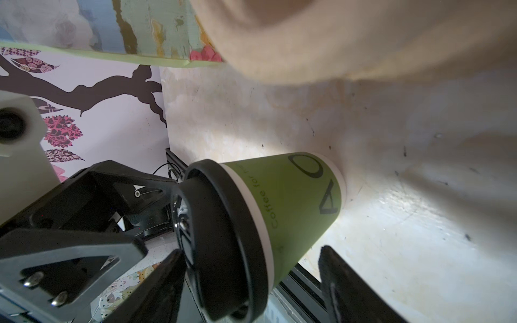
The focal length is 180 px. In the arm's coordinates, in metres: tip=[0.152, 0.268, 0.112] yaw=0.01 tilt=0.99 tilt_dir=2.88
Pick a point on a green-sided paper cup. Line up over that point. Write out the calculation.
Green-sided paper cup: at (280, 195)
Spot straight below the gripper: (249, 256)
Error right in the picture: about 0.001 m
Error up in the picture: about 0.026 m
Picture right, in the arm's axes = (cos(yaw), sin(yaw)) = (cos(0.01), sin(0.01)) = (1.000, 0.010)
Picture up, in the arm's axes = (-sin(yaw), cos(yaw)) = (-0.010, 1.000)
Move = error right * picture right + error up * picture up = 0.001 * (1.000, 0.010) + 0.026 * (-0.010, 1.000) = (0.001, 0.026) m
New position = tip + move = (0.152, 0.268) + (0.001, 0.026) = (0.153, 0.294) m
Length of the move = sqrt(0.001^2 + 0.026^2) = 0.026 m
Lined up to begin with (within 0.02 m)? 0.026 >= 0.02, so no
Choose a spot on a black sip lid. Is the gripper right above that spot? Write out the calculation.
Black sip lid: at (216, 232)
Spot straight below the gripper: (249, 256)
Error right in the picture: about 0.000 m
Error up in the picture: about 0.020 m
Picture right, in the arm's axes = (cos(yaw), sin(yaw)) = (cos(0.01), sin(0.01)) = (1.000, 0.010)
Picture up, in the arm's axes = (-sin(yaw), cos(yaw)) = (-0.010, 1.000)
Move = error right * picture right + error up * picture up = 0.000 * (1.000, 0.010) + 0.020 * (-0.010, 1.000) = (0.000, 0.020) m
New position = tip + move = (0.152, 0.268) + (0.000, 0.020) = (0.152, 0.288) m
Length of the move = sqrt(0.000^2 + 0.020^2) = 0.02000 m
Lined up (within 0.02 m)? 0.02000 >= 0.02, so no
